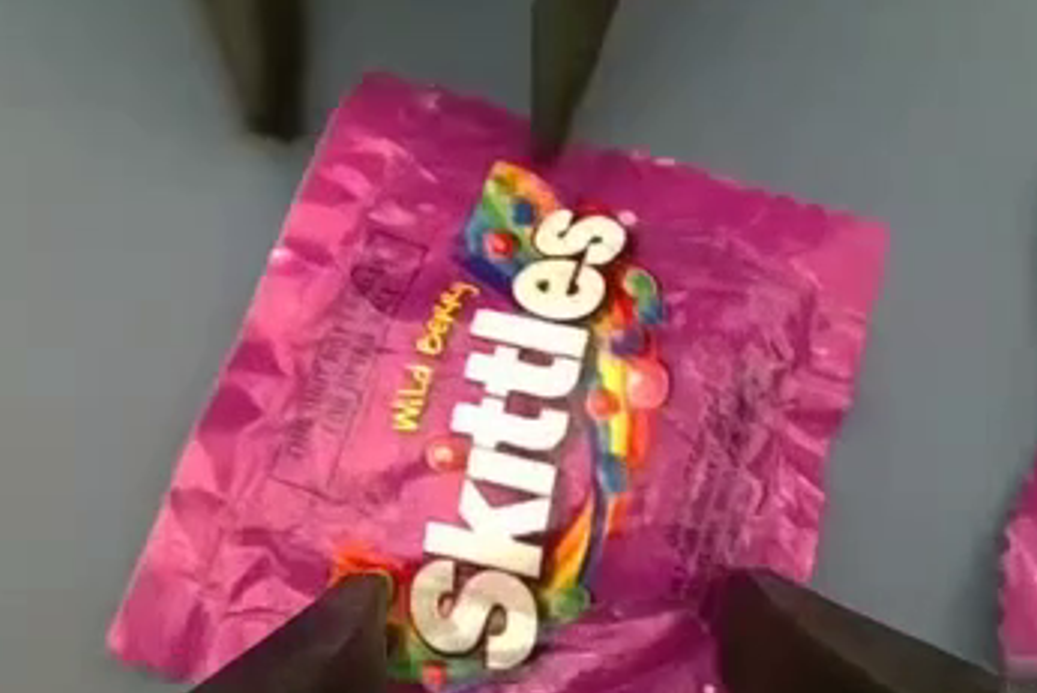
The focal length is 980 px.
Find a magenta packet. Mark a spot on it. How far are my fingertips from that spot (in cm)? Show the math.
Where the fingertips would meet: pixel (555, 635), depth ≈ 11.0 cm
Magenta packet: pixel (522, 415), depth ≈ 11.4 cm
Ahead = object depth - fingertip depth = 11.4 - 11.0 = 0.4 cm
Right of the fingertips ≈ -0.3 cm
Down from the fingertips ≈ -2.5 cm
Straight-line distance = √(ahead² + right² + down²) = √(0.4² + (-0.3)² + (-2.5)²) = 2.5 cm
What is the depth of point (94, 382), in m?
0.122
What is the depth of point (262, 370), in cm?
11.9
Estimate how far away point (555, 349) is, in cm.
11.6
